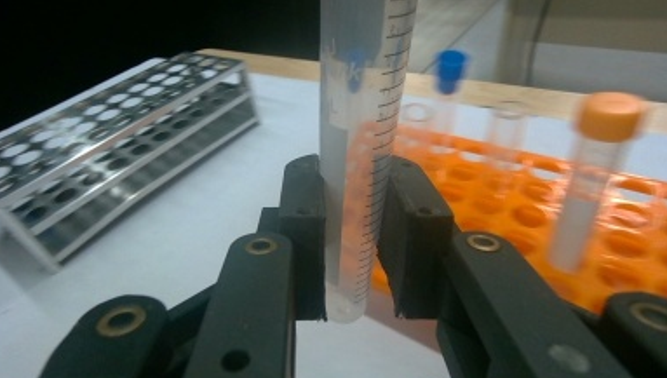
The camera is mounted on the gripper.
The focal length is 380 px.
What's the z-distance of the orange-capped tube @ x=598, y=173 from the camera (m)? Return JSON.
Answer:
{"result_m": 0.152}
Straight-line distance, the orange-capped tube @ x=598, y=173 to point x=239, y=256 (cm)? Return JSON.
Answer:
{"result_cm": 14.8}
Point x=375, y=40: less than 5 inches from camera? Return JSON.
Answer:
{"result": true}
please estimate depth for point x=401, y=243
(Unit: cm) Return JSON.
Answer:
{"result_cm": 8.2}
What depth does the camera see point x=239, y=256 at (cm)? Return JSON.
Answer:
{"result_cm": 6.9}
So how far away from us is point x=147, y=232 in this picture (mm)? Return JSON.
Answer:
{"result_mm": 309}
